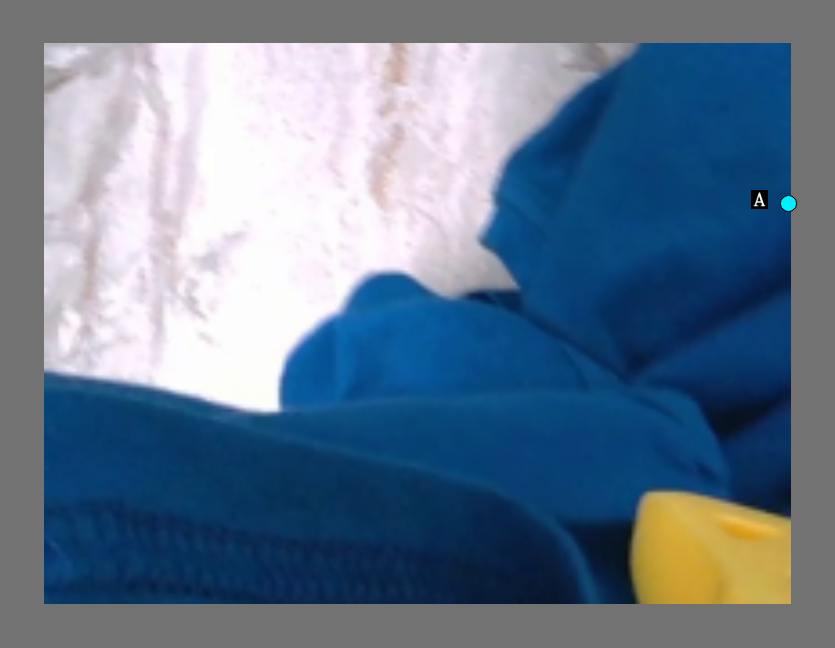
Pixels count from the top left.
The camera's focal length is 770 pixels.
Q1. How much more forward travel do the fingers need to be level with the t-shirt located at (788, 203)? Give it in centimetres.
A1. 13.5 cm.

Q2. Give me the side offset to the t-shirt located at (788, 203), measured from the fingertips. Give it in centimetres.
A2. Right 11.9 cm.

